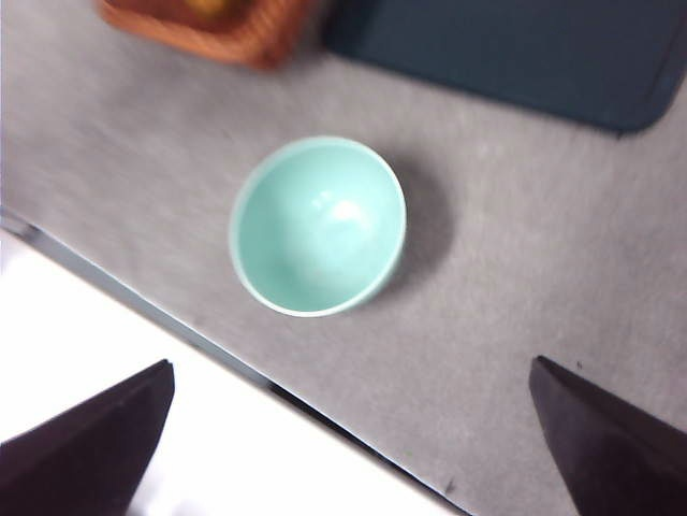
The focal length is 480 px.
<question>to reach the wicker basket @ (259, 37) the gripper should move how much each direction in its frame
Measure in cm. Just the number. Use signs: + is right and down and forward.</question>
<answer>[-6.9, -9.3, +28.7]</answer>
<question>Estimate how far the bowl @ (318, 223) sits to the left or right of the gripper tips. Measure in cm. Just the number. Positive means right.</question>
<answer>-2.6</answer>
<question>What's the approach-axis offset to the bowl @ (318, 223) from the fingertips (cm)? Just the number.</question>
<answer>24.6</answer>
